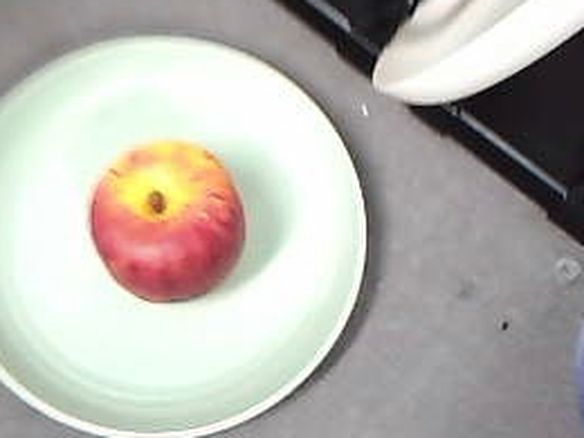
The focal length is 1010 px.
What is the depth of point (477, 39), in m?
0.39
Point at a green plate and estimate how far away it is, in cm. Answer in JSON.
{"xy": [115, 365], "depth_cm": 48.0}
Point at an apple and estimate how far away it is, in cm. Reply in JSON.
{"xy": [169, 225], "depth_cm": 43.7}
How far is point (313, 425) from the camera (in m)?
0.48
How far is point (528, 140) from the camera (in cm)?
52.3
